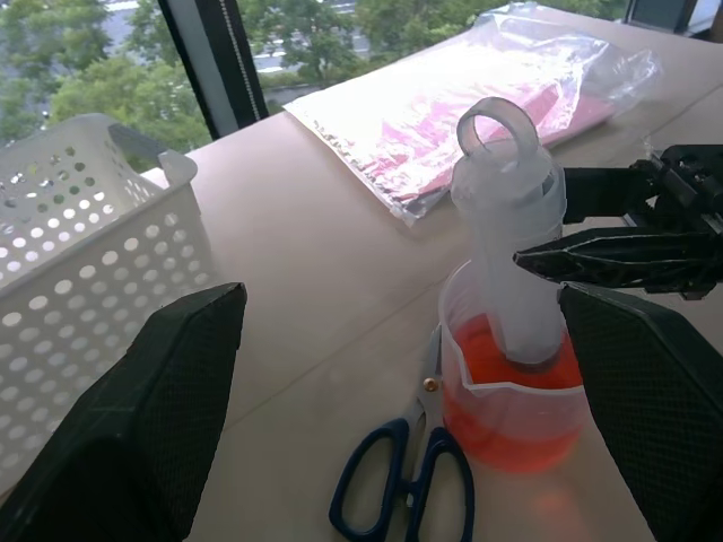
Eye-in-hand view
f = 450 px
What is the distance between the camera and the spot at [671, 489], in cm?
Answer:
6.4 centimetres
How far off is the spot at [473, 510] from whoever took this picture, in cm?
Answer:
23.7 centimetres
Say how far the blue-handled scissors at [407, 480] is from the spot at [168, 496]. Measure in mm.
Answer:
211 millimetres
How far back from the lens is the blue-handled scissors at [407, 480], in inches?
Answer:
9.8 inches
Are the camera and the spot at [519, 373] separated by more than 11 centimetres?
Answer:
Yep
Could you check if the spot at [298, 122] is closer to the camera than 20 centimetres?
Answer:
Nope
